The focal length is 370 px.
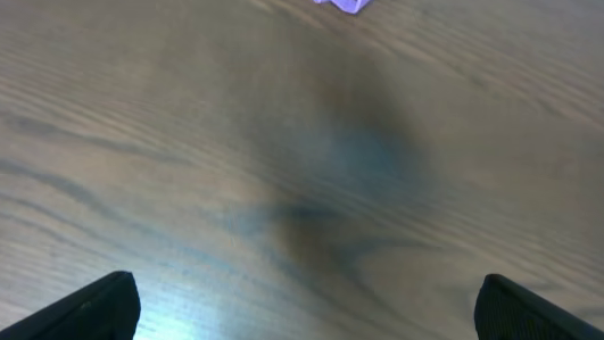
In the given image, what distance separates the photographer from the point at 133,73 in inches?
13.45

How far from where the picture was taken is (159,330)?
11.37 inches

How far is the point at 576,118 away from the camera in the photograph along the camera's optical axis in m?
0.395

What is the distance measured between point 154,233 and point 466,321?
278 mm

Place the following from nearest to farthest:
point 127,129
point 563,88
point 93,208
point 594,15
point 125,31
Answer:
point 93,208 < point 127,129 < point 125,31 < point 563,88 < point 594,15

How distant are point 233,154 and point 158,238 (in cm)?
9.5

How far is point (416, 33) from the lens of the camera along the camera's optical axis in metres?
0.397

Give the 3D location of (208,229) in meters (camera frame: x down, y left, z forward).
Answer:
(0.050, 0.079, 0.314)

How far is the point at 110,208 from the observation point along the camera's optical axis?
0.307 m

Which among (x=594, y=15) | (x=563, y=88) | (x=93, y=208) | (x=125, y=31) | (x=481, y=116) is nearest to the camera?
(x=93, y=208)

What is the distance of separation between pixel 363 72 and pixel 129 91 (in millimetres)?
226

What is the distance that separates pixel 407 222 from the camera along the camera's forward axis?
338mm

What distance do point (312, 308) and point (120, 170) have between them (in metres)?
0.201

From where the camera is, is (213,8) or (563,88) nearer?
(213,8)

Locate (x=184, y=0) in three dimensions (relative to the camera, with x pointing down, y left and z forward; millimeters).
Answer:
(-172, 119, 370)

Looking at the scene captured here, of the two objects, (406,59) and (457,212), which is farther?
(406,59)

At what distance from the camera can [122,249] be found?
0.300 meters

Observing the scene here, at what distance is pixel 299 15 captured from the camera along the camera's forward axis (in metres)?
0.383

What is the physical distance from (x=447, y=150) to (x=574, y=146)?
0.482 ft

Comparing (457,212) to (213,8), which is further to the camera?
(213,8)

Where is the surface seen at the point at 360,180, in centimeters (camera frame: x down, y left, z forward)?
(0.9, -5.4, 34.3)

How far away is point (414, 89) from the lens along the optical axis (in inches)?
14.86

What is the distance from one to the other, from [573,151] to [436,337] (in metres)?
0.246
